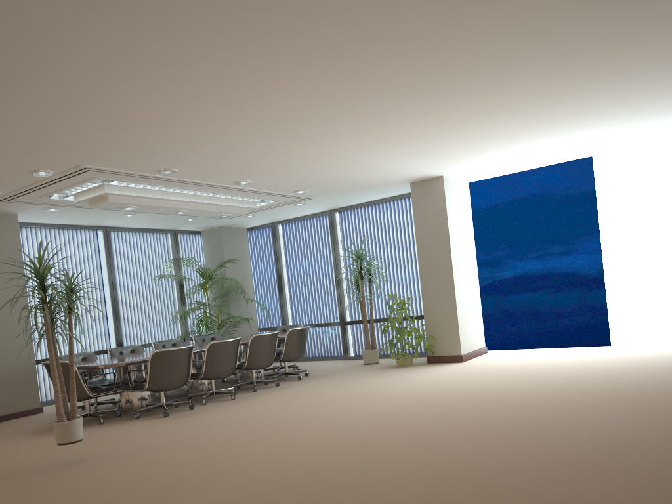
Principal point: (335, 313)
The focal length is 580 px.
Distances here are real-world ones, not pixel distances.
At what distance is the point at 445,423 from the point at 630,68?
365cm

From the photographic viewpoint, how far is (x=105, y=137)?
5.62 metres

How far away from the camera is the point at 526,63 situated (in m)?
4.89

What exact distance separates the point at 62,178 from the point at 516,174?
3125 centimetres

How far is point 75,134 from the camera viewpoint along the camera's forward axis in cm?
545

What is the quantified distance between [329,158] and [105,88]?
341cm

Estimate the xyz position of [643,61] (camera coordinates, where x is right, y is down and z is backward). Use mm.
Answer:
(2727, -2237, -5132)

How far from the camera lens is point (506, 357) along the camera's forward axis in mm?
9363

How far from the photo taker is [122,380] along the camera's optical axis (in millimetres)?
7928

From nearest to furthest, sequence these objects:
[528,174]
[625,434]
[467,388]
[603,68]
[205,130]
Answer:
[625,434] < [603,68] < [205,130] < [467,388] < [528,174]

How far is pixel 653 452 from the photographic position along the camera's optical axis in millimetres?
3835

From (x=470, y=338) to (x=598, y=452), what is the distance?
19.2 feet

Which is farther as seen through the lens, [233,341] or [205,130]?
[233,341]

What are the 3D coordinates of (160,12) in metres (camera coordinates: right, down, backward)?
(-1.04, -1.79, -3.44)

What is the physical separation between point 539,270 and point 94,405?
3031cm

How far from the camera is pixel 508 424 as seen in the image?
16.4 feet

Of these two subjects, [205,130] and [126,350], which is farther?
[126,350]

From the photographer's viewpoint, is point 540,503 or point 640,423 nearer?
point 540,503

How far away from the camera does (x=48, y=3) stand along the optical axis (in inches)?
127

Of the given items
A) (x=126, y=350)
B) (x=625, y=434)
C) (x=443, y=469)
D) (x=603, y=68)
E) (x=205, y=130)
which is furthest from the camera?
(x=126, y=350)

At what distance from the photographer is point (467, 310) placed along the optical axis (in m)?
9.75

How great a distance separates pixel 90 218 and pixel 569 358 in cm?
800

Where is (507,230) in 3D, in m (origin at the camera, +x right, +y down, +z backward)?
(10.19, -4.96, -34.37)
